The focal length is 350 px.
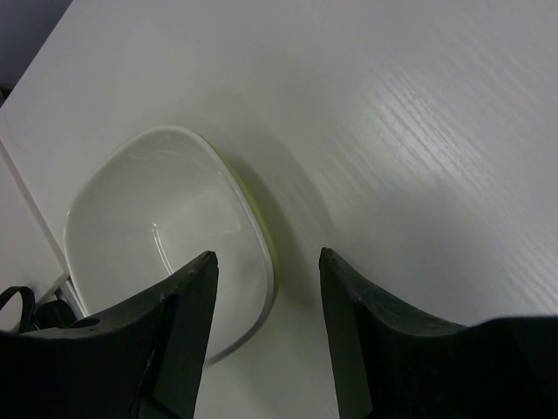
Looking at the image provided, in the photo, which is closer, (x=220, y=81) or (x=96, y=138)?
(x=220, y=81)

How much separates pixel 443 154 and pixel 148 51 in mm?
171

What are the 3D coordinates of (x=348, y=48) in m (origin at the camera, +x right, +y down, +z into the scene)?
(0.031, -0.075, 0.157)

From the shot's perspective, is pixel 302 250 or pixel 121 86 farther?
pixel 121 86

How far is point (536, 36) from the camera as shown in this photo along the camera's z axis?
13.0cm

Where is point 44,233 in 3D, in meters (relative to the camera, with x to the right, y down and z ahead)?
(-0.164, 0.015, 0.237)

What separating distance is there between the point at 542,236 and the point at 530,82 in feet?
0.20

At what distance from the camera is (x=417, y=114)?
5.78 inches

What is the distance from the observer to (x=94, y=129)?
0.22 metres

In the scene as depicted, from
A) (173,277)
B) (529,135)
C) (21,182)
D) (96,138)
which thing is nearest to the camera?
(173,277)

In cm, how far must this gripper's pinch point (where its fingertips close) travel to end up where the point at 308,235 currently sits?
2.8

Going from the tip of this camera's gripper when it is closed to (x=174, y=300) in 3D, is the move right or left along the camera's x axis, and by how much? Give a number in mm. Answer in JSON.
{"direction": "left", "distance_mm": 23}

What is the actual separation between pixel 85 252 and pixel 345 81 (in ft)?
0.50

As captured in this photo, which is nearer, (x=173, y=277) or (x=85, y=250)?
(x=173, y=277)

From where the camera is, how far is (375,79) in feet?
0.50

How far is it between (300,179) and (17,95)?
22.8 centimetres

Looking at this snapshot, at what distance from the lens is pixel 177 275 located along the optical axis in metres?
0.11

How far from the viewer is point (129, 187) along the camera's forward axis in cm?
17.6

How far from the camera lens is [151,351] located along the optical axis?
2.60 inches

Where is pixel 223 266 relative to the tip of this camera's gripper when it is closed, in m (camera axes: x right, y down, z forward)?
(-0.025, 0.010, 0.036)

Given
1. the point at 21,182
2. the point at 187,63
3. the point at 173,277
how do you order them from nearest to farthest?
the point at 173,277, the point at 187,63, the point at 21,182

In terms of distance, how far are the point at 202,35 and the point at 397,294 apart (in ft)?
0.55

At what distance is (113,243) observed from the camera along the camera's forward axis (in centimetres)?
18.1

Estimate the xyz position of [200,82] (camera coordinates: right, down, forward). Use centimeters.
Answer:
(-4.4, -7.1, 18.8)

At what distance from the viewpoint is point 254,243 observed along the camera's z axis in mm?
178

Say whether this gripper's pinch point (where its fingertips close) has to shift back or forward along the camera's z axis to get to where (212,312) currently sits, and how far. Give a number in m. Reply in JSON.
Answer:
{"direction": "back", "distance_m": 0.033}

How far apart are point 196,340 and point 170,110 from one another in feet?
0.47
